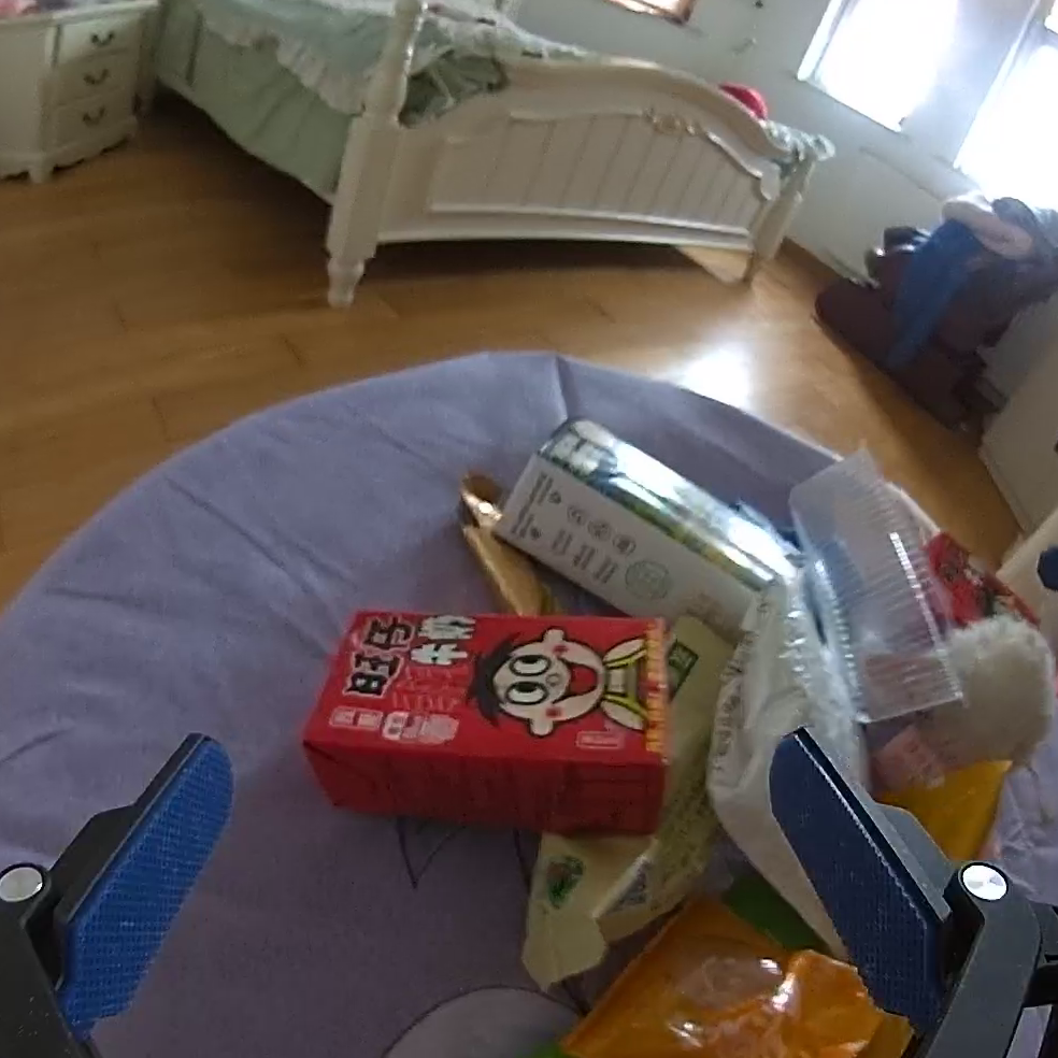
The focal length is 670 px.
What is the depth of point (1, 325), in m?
1.067
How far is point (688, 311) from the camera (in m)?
1.936
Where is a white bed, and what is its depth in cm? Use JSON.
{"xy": [489, 137], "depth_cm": 125.8}
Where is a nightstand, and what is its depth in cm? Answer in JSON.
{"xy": [59, 83], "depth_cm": 134.2}
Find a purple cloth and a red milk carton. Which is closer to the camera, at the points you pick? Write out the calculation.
Purple cloth: at (188, 599), depth ≈ 20.2 cm
Red milk carton: at (500, 723), depth ≈ 16.5 cm
Comparison: 16.5 < 20.2
Closer: red milk carton
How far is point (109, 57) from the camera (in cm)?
147.6
